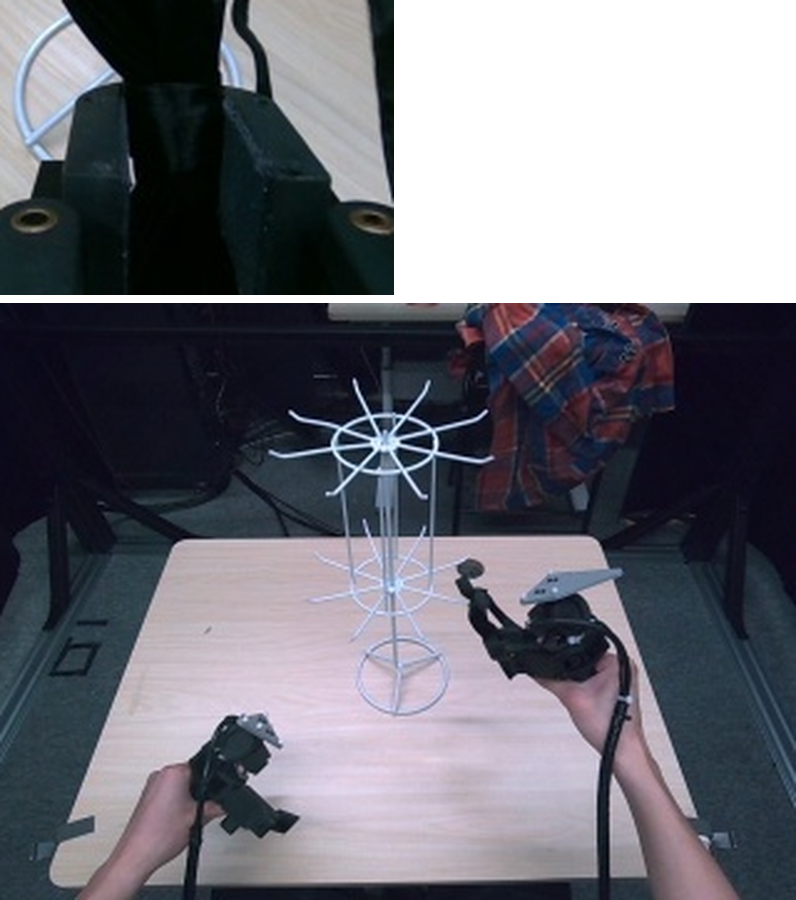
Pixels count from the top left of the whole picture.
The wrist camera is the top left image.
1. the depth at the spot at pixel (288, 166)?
Approximately 0.08 m.
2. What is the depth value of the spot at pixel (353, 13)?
Around 0.38 m.
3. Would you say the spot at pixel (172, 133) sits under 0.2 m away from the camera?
yes
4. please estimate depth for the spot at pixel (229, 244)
Maybe 0.10 m.
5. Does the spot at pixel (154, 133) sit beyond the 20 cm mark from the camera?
no
